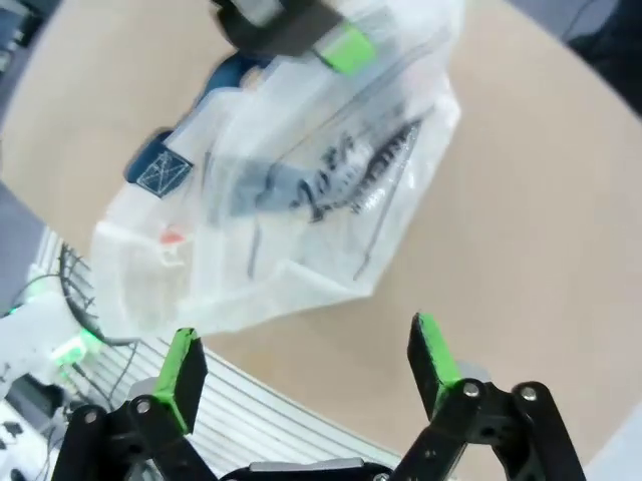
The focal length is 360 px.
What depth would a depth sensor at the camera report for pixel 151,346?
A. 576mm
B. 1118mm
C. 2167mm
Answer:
A
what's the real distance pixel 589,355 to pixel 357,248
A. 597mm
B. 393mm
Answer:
B
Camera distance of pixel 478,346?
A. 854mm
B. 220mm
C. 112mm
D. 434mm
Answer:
D
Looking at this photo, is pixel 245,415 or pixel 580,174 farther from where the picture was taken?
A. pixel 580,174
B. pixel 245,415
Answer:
B
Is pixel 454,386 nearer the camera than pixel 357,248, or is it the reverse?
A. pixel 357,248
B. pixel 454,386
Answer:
B
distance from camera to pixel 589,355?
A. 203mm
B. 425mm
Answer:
B
